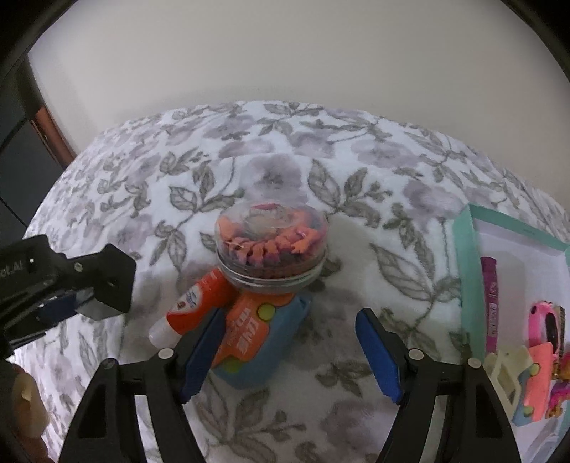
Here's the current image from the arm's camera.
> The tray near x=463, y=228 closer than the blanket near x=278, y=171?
Yes.
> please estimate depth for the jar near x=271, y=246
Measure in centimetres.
Somewhere near 11.3 centimetres.
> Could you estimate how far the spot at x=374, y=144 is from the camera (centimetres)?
About 21.5 centimetres from the camera.
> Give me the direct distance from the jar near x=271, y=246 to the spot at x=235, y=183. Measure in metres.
Just about 0.116 metres.
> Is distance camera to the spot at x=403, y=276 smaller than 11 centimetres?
No.
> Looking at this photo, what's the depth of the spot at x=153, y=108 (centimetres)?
Estimated at 36.3 centimetres.
